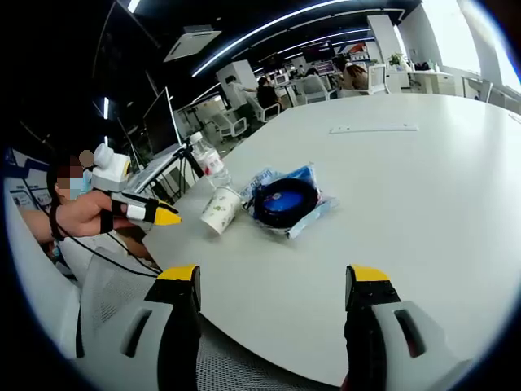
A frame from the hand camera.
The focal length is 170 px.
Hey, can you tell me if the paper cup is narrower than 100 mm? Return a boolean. true
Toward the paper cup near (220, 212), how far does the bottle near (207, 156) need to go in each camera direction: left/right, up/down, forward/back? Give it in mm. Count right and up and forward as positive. (64, -124, -98)
